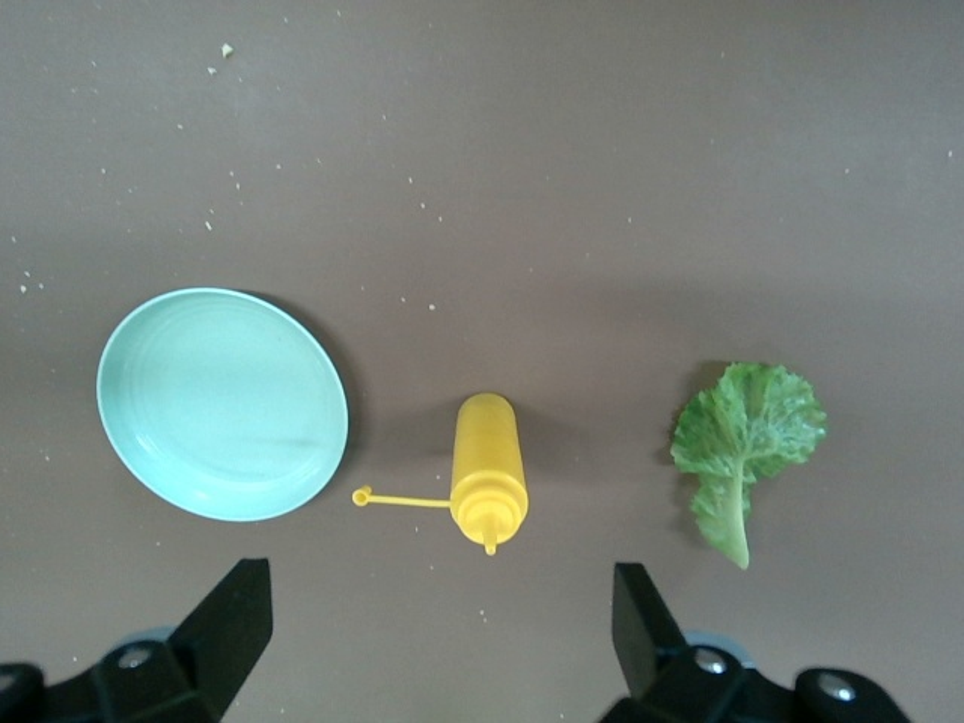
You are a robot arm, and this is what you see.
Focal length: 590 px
With the gripper at the image centre, which of its sides is less likely to bump the green lettuce leaf, right or left?
A: right
B: left
-> B
If the wrist camera rolled 180 degrees about its lens axis, on which side of the green lettuce leaf would the yellow squeeze bottle near 487,503 appear, right or left?
A: left
B: right
-> B
